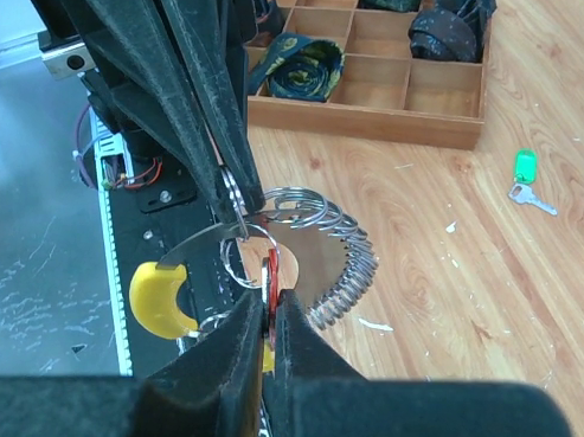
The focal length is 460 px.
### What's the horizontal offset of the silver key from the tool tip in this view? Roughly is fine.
26cm to the right

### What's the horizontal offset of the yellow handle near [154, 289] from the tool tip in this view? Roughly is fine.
4cm to the left

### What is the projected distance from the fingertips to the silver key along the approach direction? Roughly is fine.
28cm

